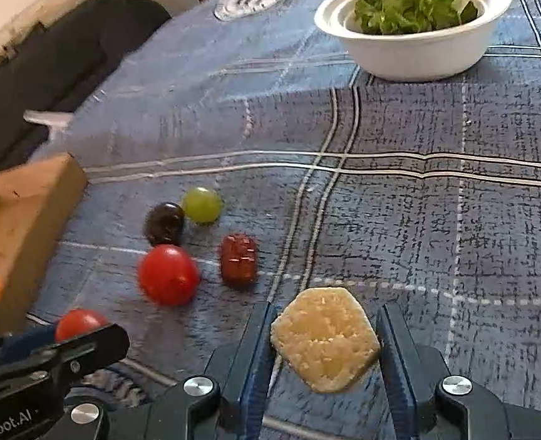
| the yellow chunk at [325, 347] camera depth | 0.103 m. |
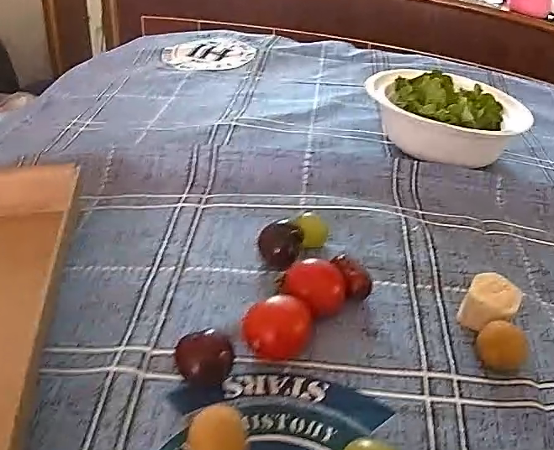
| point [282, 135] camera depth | 0.480 m. |
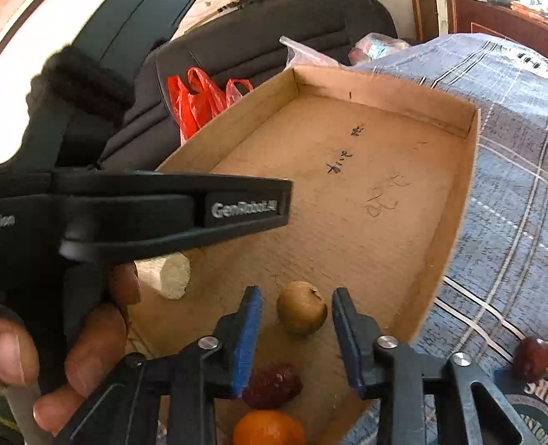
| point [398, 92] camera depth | 0.199 m. |
